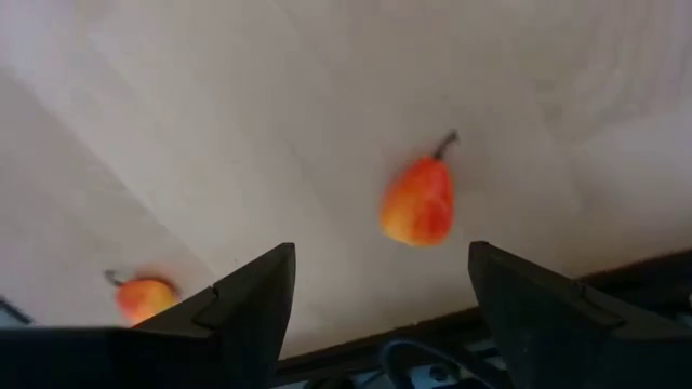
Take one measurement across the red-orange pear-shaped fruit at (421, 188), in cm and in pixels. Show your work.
True size ≈ 2.4 cm
Edges: (389, 187), (452, 189)
Apparent size = √((452 − 389)² + (189 − 187)²) = 63 px
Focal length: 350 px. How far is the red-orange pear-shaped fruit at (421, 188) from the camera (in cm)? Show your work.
Depth = focal length × true size / apparent size = 350 × 2.4 / 63 = 13.3 cm
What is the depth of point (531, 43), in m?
0.113
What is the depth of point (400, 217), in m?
0.132
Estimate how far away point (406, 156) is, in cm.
14.2
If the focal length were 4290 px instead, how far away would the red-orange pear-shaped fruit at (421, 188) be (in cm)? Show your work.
Depth = focal length × true size / apparent size = 4290 × 2.4 / 63 = 163.4 cm
